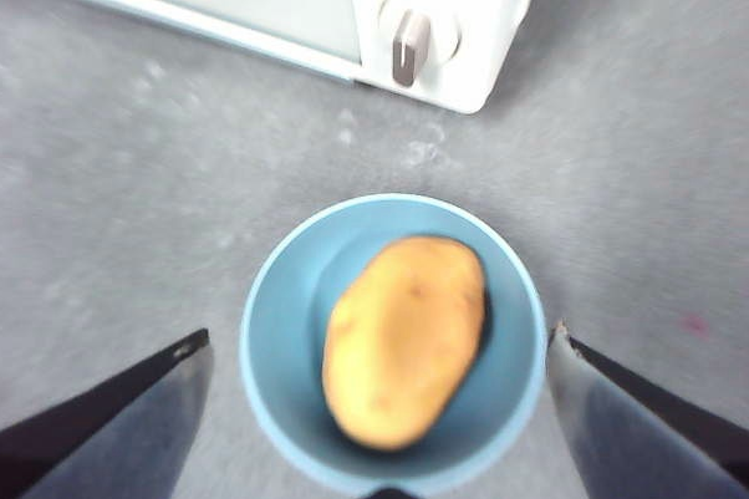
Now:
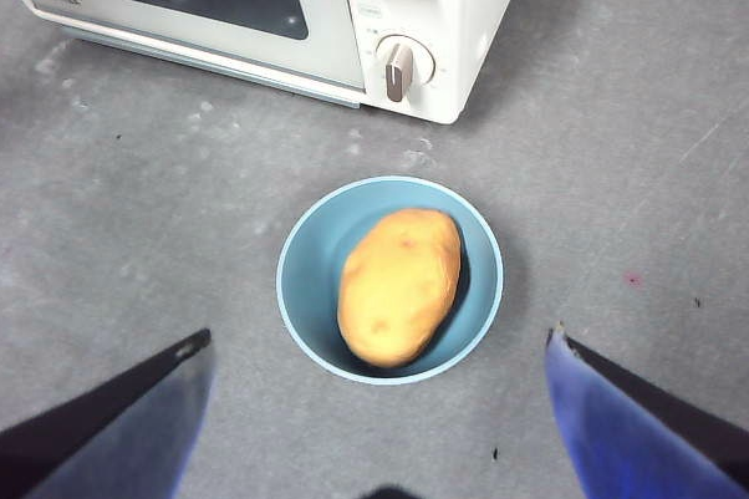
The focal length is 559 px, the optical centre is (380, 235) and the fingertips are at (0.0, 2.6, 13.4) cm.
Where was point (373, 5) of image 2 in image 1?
out of view
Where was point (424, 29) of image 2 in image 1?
out of view
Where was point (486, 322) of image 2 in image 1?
[520, 405]
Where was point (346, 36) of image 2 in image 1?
out of view
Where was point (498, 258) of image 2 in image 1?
[535, 310]
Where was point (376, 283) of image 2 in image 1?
[375, 346]
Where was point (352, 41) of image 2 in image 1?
out of view
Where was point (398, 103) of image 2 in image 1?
[408, 88]
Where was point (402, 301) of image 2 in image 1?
[410, 372]
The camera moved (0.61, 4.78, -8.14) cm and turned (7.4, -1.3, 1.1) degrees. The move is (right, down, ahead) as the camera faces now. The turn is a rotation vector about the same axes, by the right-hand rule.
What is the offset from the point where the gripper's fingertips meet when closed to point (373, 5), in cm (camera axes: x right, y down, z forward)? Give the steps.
Same point in image 1: out of view, so can't triangulate
Depth ≈ 30.2 cm
Right of the camera = (x - centre x) × depth / focal length = (373 - 380) × 30.2 / 559 = -0.4 cm
Down from the camera = (y - centre y) × depth / focal length = (5 - 235) × 30.2 / 559 = -12.4 cm
From the fingertips = (right, down, depth) - fingertips = (-0.4, -12.4, 30.2) - (0.0, 2.6, 13.4) = (-0.4, -15.0, 16.8) cm
Between the fingers? no
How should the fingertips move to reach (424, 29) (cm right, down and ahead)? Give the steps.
Same point in image 1: out of view, so can't triangulate
Depth ≈ 30.4 cm
Right of the camera = (x - centre x) × depth / focal length = (424 - 380) × 30.4 / 559 = 2.4 cm
Down from the camera = (y - centre y) × depth / focal length = (29 - 235) × 30.4 / 559 = -11.2 cm
From the fingertips = (right, down, depth) - fingertips = (2.4, -11.2, 30.4) - (0.0, 2.6, 13.4) = (2.4, -13.8, 17.0) cm
Between the fingers? no
